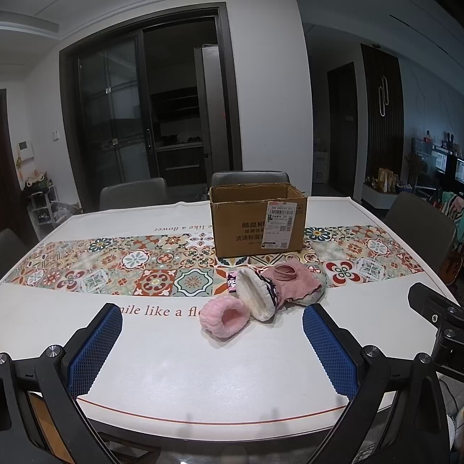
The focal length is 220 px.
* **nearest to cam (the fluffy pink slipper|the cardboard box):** the fluffy pink slipper
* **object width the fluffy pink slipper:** 73 mm
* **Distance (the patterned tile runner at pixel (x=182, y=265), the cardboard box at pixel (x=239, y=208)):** 204 mm
